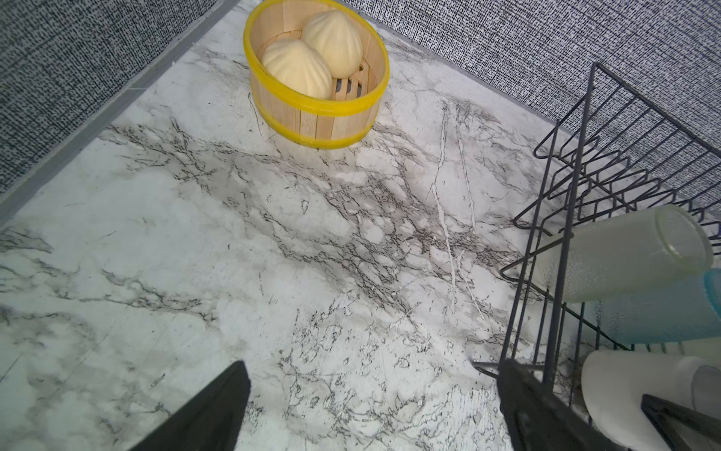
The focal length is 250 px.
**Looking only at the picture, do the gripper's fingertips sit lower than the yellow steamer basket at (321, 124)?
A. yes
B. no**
A

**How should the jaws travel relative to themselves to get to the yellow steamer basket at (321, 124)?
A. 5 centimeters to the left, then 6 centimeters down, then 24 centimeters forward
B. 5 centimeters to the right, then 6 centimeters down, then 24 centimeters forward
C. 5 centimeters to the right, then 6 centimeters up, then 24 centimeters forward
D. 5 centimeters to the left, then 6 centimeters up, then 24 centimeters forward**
D

